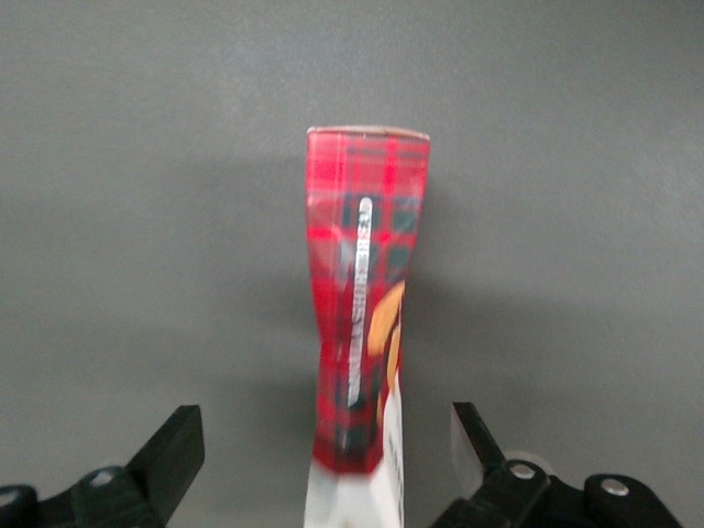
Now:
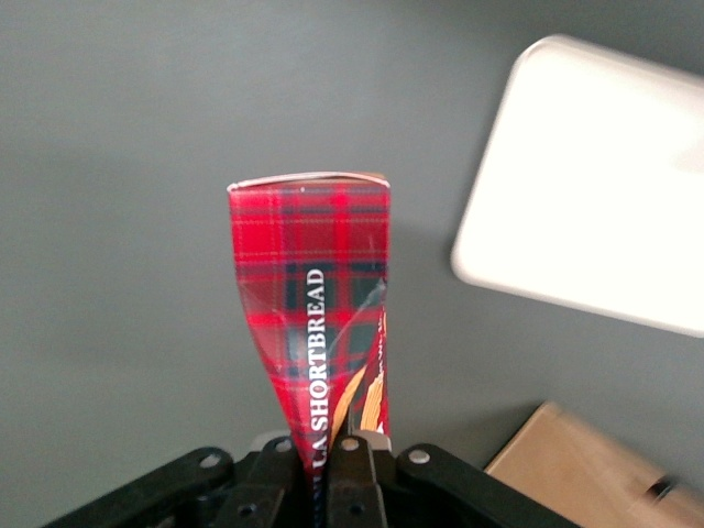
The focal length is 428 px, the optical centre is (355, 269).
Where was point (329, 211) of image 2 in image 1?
moved
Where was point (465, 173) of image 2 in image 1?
out of view
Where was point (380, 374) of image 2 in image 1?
moved
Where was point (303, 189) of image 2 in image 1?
moved
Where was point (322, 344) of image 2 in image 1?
moved
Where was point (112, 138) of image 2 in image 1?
[137, 235]
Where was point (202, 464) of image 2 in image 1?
on the gripper
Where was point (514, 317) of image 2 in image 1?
out of view
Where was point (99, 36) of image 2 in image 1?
[123, 61]
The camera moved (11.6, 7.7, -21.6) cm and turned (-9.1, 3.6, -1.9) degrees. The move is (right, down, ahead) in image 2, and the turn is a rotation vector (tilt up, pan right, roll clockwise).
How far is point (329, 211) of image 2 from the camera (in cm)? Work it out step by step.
Match in image 1: it moved, so can't triangulate
Estimated depth ≈ 11.8 cm
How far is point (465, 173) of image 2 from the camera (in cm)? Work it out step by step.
Match in image 1: out of view, so can't triangulate
Estimated depth ≈ 47.7 cm
